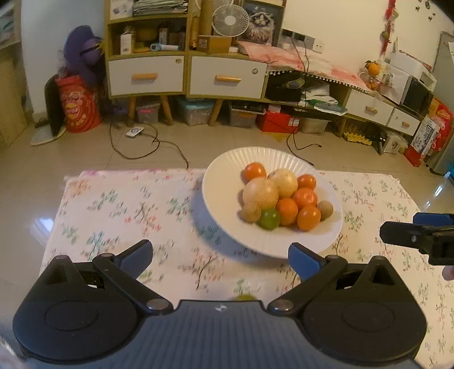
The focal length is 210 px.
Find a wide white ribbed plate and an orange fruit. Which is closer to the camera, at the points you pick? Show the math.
Wide white ribbed plate: pixel (223, 185), depth ≈ 30.4 cm
Orange fruit: pixel (287, 208), depth ≈ 27.4 cm
Depths: 27.4 < 30.4
Closer: orange fruit
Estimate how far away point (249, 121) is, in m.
1.12
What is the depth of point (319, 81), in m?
0.99
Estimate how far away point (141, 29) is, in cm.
74.8
